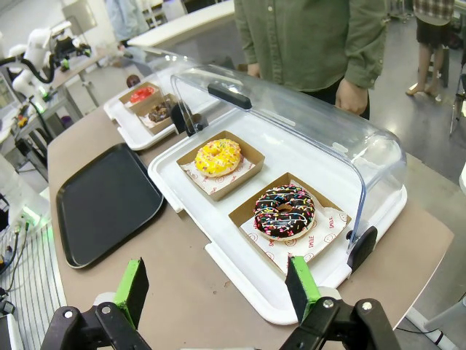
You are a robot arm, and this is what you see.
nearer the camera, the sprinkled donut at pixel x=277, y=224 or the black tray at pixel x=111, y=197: the sprinkled donut
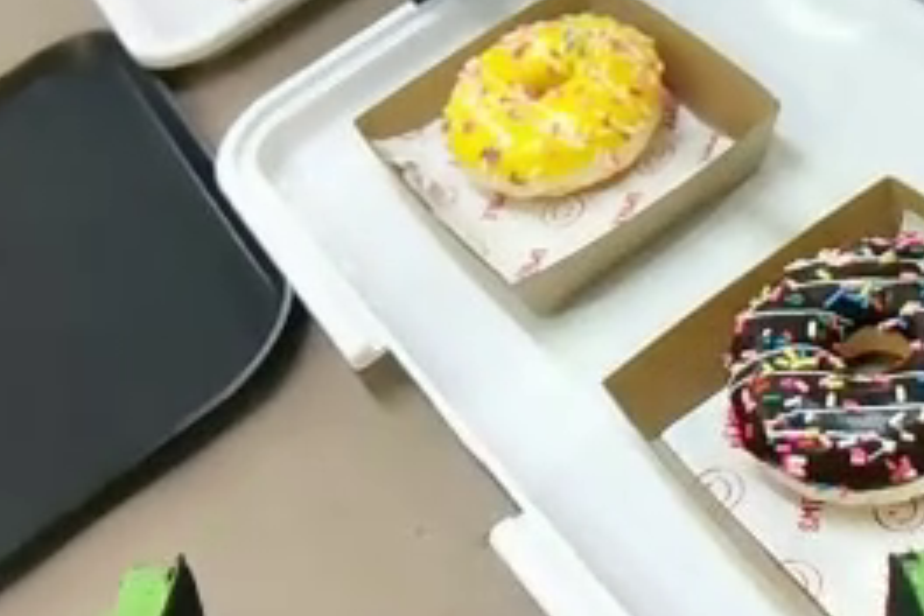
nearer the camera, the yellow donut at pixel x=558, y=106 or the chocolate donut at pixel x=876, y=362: the chocolate donut
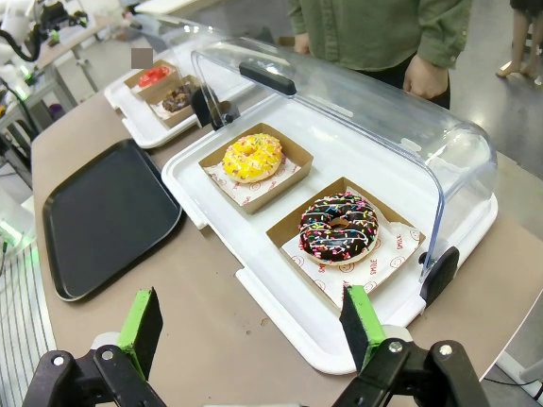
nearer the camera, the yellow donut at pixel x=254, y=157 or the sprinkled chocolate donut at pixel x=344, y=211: the sprinkled chocolate donut
